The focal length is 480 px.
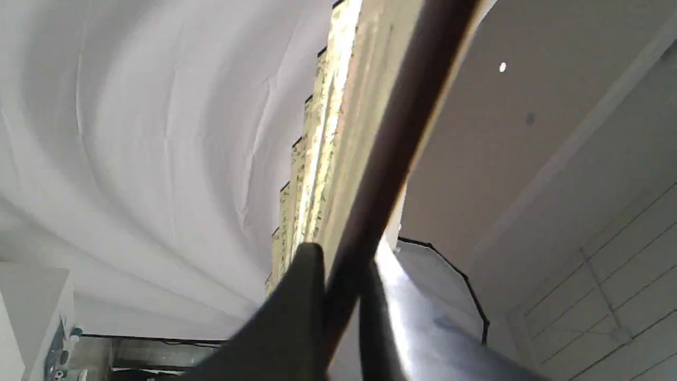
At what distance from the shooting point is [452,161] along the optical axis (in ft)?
11.004

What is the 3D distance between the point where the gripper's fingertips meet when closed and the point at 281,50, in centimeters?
136.0

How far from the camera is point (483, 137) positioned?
10.652ft

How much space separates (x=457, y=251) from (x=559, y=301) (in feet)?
3.645

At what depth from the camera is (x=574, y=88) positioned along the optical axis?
3.038 meters

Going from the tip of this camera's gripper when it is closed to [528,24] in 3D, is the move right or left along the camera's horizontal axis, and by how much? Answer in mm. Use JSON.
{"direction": "right", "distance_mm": 1112}

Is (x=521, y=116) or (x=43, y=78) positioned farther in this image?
(x=521, y=116)

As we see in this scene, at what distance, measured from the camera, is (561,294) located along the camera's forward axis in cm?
419.6

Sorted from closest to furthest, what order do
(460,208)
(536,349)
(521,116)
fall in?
1. (521,116)
2. (460,208)
3. (536,349)

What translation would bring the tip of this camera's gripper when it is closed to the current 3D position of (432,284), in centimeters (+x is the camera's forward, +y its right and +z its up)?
(229.8, 50.3, -58.6)

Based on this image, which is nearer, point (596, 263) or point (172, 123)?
point (172, 123)

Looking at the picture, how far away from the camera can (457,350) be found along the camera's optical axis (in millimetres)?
70

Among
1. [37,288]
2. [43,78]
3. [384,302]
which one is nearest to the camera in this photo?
[384,302]

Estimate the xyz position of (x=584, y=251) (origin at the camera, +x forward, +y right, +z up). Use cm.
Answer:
(405.8, 212.6, -74.6)

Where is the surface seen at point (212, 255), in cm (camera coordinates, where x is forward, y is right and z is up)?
(201.8, -50.8, -39.1)

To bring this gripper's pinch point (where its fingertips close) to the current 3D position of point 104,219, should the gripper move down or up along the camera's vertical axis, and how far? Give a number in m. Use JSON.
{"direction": "down", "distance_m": 0.182}

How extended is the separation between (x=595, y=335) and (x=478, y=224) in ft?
4.189

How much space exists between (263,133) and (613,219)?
3.423 metres

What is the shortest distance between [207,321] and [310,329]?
251.5 cm

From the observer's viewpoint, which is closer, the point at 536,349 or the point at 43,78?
the point at 43,78

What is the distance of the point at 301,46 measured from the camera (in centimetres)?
142.1

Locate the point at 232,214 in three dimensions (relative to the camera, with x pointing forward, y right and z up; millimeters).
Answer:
(1851, -389, -199)

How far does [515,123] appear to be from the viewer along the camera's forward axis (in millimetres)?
3183

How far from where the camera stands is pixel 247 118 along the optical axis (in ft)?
5.050

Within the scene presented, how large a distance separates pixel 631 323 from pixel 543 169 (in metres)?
1.320

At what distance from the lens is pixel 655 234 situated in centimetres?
349.9

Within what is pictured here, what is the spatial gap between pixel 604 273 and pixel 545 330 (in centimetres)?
81.2
